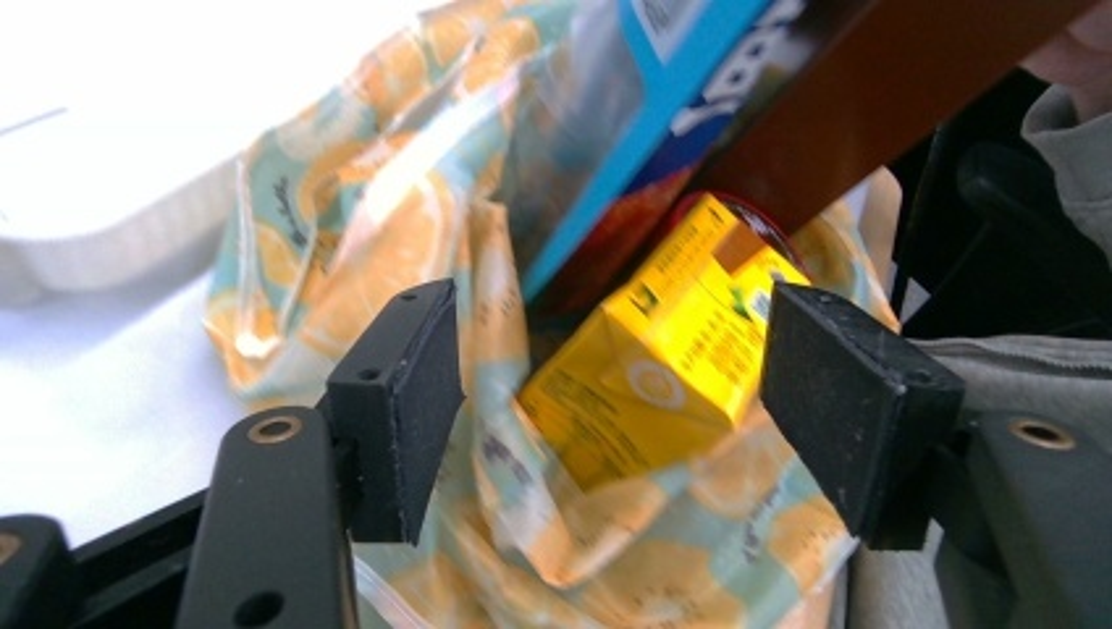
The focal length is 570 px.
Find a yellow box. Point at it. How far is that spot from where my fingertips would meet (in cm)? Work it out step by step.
Where the fingertips would meet: at (607, 324), depth ≈ 11.2 cm
Yellow box: at (656, 355), depth ≈ 12.8 cm
Ahead = object depth - fingertip depth = 12.8 - 11.2 = 1.6 cm
Right of the fingertips ≈ 1.3 cm
Down from the fingertips ≈ 0.7 cm
Straight-line distance = √(ahead² + right² + down²) = √(1.6² + 1.3² + 0.7²) = 2.2 cm
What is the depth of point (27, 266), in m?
0.159
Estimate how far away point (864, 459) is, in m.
0.074
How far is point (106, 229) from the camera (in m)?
0.161
